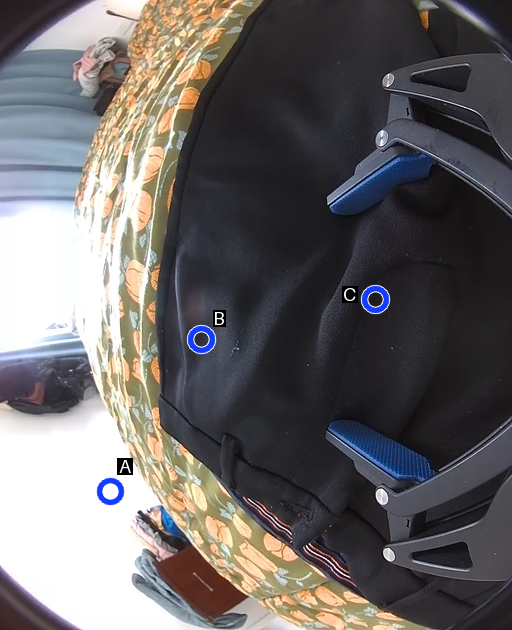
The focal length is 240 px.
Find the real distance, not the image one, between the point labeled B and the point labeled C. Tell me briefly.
Around 4.3 in, point to point.
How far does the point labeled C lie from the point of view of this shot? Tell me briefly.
Roughly 3.5 in from the viewpoint.
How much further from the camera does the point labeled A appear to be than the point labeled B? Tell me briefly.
About 38.1 in further away.
